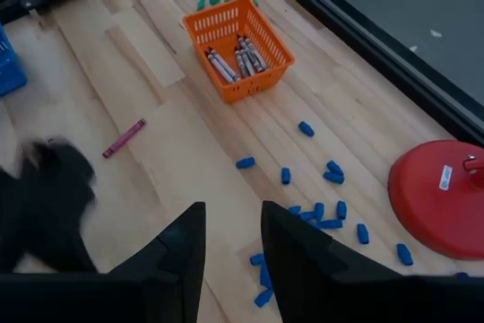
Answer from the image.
### From the wrist camera view, how far is the red crayon from the fingertips, in centimeters? Leave out the unit.
34.5

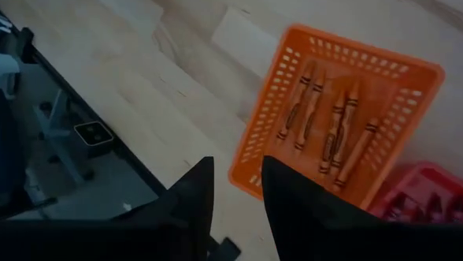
### From the wrist camera view, how far is the orange crayon at pixel [305, 128] from the fingertips, in centimeters? Leave out the unit.
16.9

